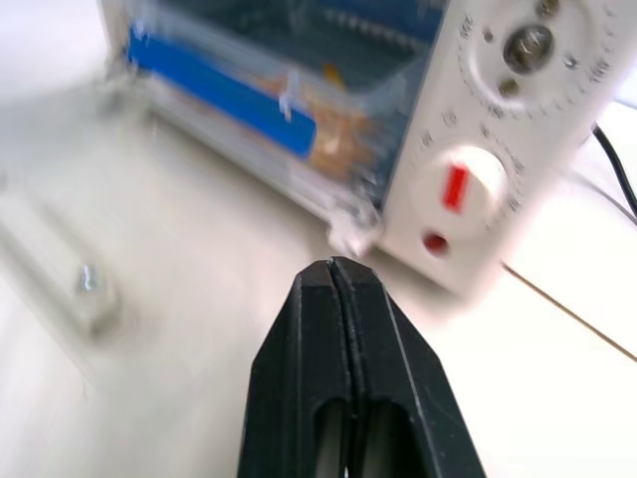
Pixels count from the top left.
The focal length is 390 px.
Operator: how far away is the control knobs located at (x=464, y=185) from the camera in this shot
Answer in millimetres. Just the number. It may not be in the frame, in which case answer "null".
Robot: 165
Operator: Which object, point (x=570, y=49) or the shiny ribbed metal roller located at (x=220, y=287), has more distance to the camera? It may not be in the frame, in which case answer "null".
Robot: null
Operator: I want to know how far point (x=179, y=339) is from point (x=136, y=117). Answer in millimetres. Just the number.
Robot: 220
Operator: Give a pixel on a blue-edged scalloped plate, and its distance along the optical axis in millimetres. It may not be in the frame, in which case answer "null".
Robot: null
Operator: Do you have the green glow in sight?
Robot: no
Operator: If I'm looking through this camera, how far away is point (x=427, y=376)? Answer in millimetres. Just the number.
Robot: 61
